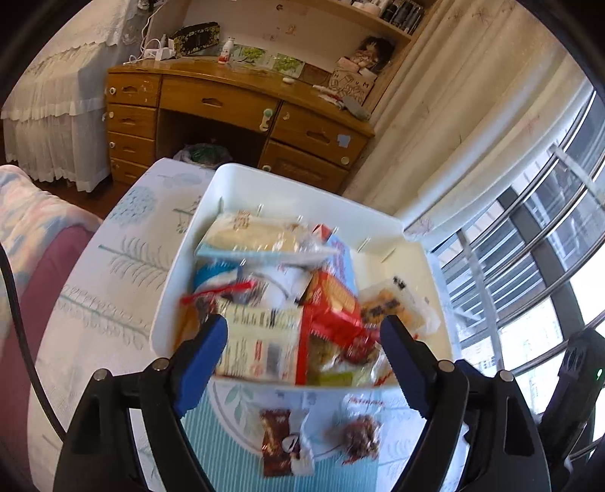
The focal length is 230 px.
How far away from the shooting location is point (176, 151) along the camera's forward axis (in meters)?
0.97

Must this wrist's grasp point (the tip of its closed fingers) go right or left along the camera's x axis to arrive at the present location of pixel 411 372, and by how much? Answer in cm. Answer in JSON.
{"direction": "right", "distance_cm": 4.3}

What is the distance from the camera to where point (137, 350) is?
0.565 ft

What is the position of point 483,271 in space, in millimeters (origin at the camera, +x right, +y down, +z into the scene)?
(439, 37, 430)

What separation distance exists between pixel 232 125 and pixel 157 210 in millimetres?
601

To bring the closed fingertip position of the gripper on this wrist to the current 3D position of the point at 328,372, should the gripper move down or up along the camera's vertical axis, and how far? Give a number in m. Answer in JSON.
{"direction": "down", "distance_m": 0.071}

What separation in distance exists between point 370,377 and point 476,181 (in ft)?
1.17

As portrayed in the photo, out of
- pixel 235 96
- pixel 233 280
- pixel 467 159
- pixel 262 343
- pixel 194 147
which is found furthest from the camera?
pixel 194 147

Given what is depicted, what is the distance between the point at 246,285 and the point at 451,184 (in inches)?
14.73

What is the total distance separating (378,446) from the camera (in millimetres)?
172

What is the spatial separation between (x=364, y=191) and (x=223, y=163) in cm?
76.3

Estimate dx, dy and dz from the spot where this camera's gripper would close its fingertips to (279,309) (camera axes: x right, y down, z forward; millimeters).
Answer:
(-16, 8, 52)

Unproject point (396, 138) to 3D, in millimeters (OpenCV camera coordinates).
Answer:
(278, -343, 574)

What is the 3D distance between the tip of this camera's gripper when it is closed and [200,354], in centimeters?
6.4

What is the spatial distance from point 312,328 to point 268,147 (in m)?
0.76

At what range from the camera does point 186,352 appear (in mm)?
77

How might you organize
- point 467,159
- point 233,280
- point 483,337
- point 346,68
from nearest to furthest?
point 233,280 < point 467,159 < point 483,337 < point 346,68

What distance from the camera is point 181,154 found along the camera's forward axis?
981 millimetres

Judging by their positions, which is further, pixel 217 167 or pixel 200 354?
pixel 217 167

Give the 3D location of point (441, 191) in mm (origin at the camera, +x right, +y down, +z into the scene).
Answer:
(253, -117, 352)

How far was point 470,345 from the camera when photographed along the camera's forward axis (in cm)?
39.4

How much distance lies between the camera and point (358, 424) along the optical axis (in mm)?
197

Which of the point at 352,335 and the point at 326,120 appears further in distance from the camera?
the point at 326,120

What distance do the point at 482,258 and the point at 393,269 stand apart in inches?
12.31

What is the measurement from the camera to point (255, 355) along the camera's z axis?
157mm

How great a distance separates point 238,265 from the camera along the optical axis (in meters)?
0.20

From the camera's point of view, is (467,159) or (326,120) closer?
(467,159)
